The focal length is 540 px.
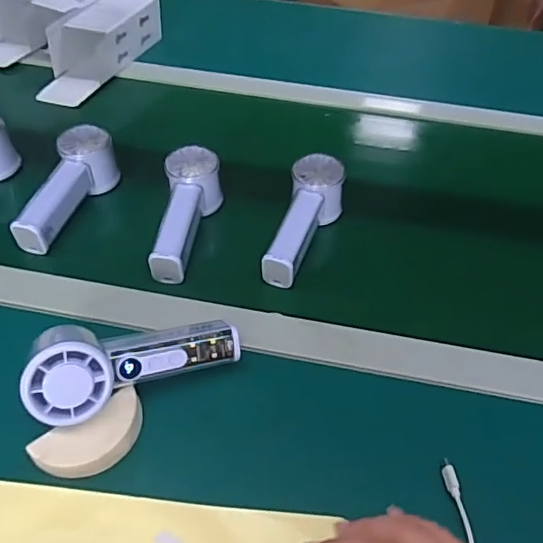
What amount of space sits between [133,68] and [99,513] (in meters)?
0.65

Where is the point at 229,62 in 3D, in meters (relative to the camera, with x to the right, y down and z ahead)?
(-0.073, -0.370, 0.930)

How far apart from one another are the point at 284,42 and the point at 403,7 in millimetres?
1198

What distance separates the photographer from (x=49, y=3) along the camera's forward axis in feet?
2.58

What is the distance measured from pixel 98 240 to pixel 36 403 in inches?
11.17

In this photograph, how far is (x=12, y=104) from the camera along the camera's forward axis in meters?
0.85

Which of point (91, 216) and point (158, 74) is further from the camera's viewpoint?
point (158, 74)

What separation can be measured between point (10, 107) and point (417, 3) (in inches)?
61.73

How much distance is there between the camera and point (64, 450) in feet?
1.24

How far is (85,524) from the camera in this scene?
356mm

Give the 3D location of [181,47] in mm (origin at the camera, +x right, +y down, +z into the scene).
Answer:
(-151, -380, 893)

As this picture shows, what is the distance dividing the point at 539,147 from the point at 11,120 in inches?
34.14

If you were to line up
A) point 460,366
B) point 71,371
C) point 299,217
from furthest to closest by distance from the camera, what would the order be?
1. point 299,217
2. point 460,366
3. point 71,371

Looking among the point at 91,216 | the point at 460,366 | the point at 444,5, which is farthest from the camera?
the point at 444,5

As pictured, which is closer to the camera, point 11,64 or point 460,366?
point 460,366

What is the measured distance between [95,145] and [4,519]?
373mm

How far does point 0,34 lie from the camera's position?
0.84 meters

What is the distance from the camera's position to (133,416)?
0.40 metres

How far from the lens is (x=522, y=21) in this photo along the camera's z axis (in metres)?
2.29

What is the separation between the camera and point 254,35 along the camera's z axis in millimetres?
940

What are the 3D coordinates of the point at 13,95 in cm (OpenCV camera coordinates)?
(-40.4, -27.9, 84.7)

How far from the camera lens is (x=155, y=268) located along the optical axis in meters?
0.51
